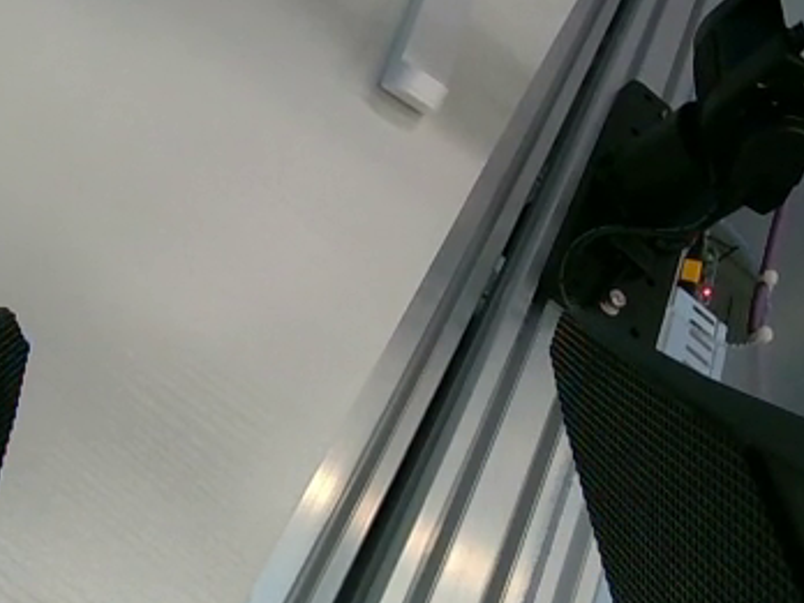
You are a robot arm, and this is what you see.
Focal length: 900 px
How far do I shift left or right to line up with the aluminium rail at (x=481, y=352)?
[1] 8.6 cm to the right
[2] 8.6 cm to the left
[1]
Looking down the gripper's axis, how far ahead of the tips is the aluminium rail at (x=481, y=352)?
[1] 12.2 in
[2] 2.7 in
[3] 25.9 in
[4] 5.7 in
[4]
